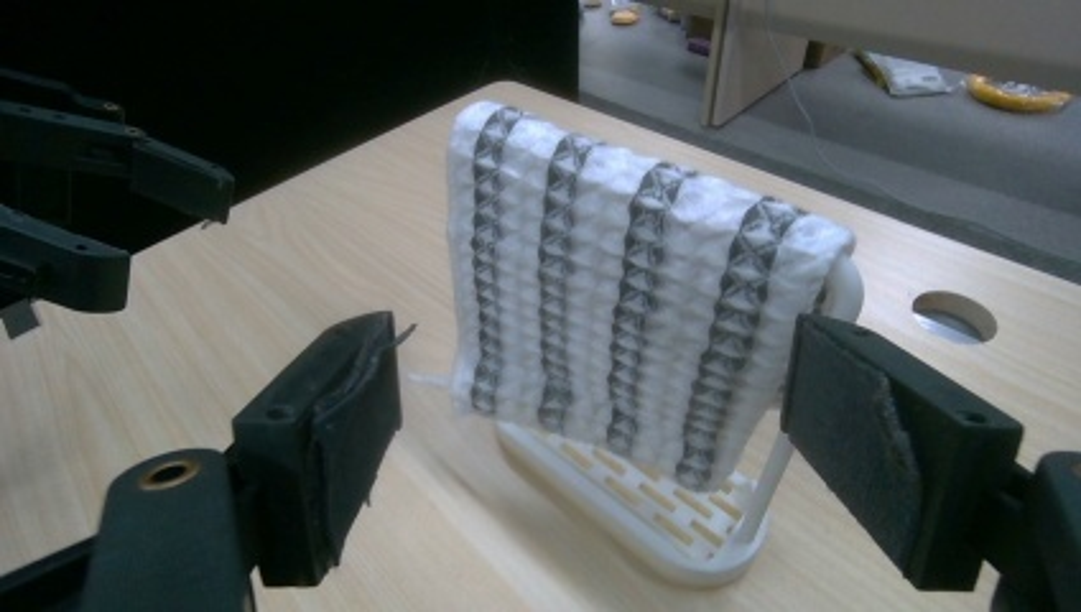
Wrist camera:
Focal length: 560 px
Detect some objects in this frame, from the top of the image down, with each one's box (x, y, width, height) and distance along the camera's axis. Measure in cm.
1. yellow object: [966, 74, 105, 38], 171.6 cm
2. striped white towel: [449, 102, 405, 388], 18.9 cm

